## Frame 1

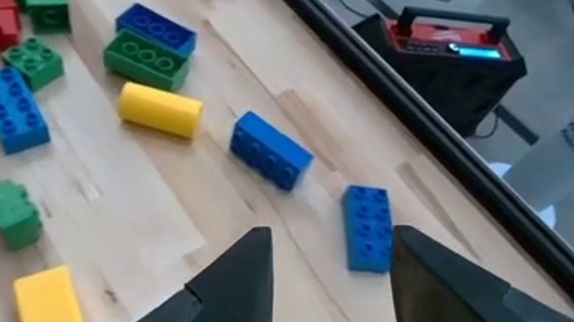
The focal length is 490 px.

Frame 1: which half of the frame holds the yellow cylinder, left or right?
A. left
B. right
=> A
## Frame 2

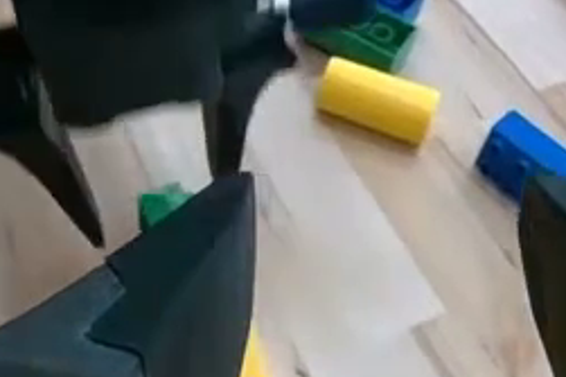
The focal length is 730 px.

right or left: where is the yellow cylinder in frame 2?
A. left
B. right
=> B
